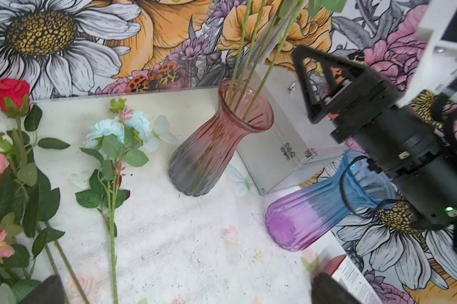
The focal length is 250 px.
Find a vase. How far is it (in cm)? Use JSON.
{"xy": [202, 156], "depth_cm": 44.7}
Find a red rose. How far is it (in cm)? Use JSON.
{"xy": [14, 89], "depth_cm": 42.5}
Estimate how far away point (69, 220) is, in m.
0.395
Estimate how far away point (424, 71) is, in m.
0.240
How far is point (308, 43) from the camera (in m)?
0.674
